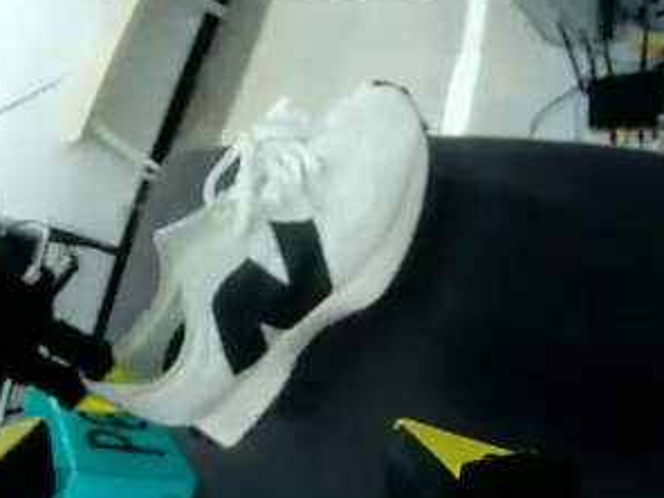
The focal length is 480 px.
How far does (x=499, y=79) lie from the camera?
4.244 ft

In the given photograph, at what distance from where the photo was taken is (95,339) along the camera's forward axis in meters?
0.27

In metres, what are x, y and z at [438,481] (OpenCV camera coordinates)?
(0.023, 0.044, 0.083)

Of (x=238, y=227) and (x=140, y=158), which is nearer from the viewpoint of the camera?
(x=238, y=227)

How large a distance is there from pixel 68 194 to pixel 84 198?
0.369 ft

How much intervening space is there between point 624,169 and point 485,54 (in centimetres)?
124.6

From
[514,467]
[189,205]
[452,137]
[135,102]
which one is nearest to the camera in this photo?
[514,467]

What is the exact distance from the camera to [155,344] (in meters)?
0.30

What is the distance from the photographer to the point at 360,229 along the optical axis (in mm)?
288

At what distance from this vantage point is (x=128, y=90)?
291.5 centimetres

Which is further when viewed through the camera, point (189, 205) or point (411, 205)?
point (189, 205)

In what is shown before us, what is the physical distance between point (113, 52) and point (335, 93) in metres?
1.27

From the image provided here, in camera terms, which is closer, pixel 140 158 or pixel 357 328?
pixel 357 328

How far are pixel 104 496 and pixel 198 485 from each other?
11.8 centimetres

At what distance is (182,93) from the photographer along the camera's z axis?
316.0cm

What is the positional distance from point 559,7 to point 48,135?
9.469 ft

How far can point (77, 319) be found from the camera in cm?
287.4

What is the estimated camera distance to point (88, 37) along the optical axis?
2.62 m

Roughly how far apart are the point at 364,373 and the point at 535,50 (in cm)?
120.4

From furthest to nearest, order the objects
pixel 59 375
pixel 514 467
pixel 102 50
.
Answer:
pixel 102 50
pixel 59 375
pixel 514 467

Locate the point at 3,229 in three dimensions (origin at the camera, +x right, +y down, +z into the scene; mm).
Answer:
(-1817, -111, 2187)

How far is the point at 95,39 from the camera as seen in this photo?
2654 mm

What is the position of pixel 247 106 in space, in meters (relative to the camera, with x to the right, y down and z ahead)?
(-0.441, -0.782, 2.489)
